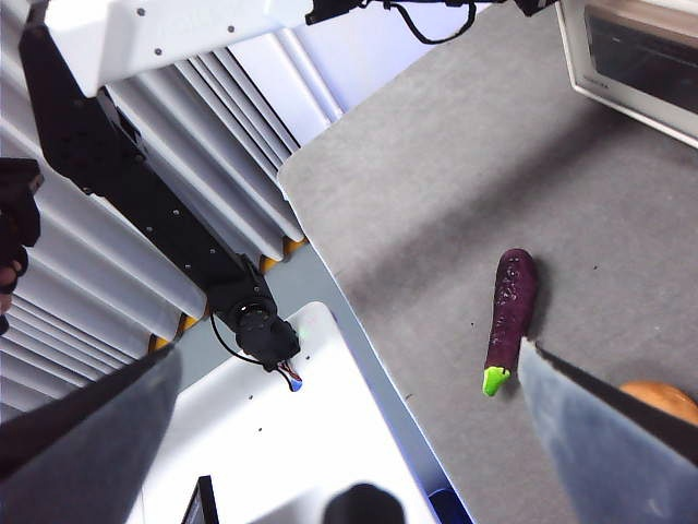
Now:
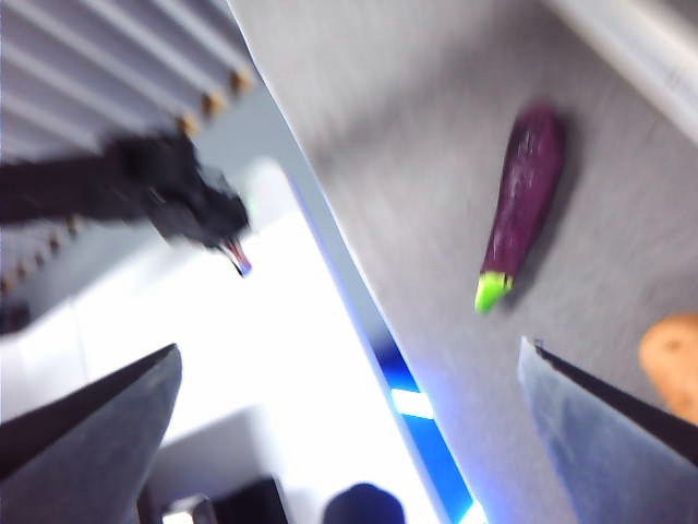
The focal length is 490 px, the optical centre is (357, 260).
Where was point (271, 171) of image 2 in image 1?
[317, 308]
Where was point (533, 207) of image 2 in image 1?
[518, 317]
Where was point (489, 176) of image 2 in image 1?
[485, 302]
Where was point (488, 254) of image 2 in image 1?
[489, 353]
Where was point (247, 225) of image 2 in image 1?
[299, 351]
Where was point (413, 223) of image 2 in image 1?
[431, 338]
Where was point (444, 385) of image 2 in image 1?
[463, 463]
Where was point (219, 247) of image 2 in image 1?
[277, 369]
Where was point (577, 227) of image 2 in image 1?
[553, 333]
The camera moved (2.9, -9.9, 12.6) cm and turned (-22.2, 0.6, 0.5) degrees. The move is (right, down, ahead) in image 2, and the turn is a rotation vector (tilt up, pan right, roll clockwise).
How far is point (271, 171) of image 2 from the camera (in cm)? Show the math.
Match in image 1: (317, 308)
Lens distortion: small
Without the rotation = (317, 308) rotated by (22.2, -0.6, -0.5) degrees = (310, 114)
Parallax in y = 114 − 171 = -57 px
Pixels from centre = 114 − 260 = -146 px
Depth = (focal length × move down − pixels from centre × move ahead) ÷ parallax = (490 × (-9.9) − (-146) × 12.6) ÷ (-57) = (-4851 − (-1839.6)) ÷ (-57) = -3011.4 ÷ (-57) = 52.8 cm
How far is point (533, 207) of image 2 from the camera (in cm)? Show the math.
Match in image 1: (518, 317)
Lens distortion: small
Without the rotation = (518, 317) rotated by (22.2, -0.6, -0.5) degrees = (517, 122)
Parallax in y = 122 − 207 = -85 px
Pixels from centre = 122 − 260 = -138 px
Depth = (focal length × move down − pixels from centre × move ahead) ÷ parallax = (490 × (-9.9) − (-138) × 12.6) ÷ (-85) = (-4851 − (-1738.8)) ÷ (-85) = -3112.2 ÷ (-85) = 36.6 cm
